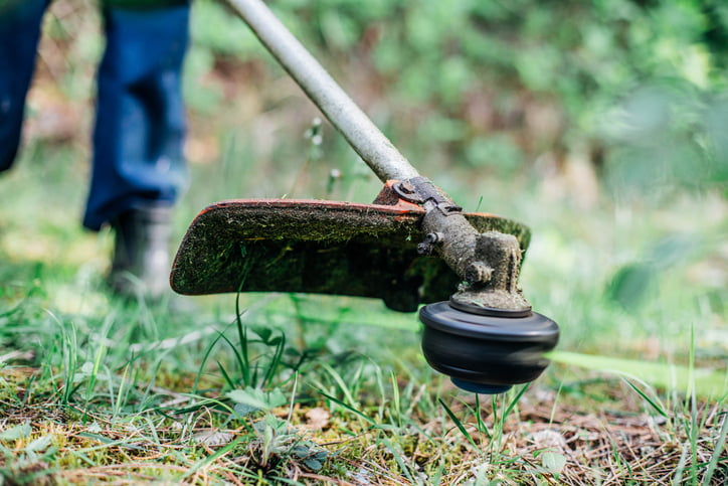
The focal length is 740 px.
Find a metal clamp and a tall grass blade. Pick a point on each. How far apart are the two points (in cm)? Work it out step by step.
Metal clamp: at (425, 195), depth ≈ 65.8 cm
Tall grass blade: at (458, 423), depth ≈ 65.6 cm
Offset across the image ≈ 20.4 cm
Depth offset = 65.8 − 65.6 = 0.2 cm
Total distance = √(offset across the image² + depth offset²) = √(20.4² + 0.2²) = 20.4 cm
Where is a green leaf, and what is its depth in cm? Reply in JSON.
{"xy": [257, 397], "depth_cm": 64.0}
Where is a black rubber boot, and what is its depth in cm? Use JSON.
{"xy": [141, 252], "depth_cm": 116.5}
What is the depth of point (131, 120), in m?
1.120
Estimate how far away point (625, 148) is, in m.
0.477
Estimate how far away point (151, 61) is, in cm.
110.7
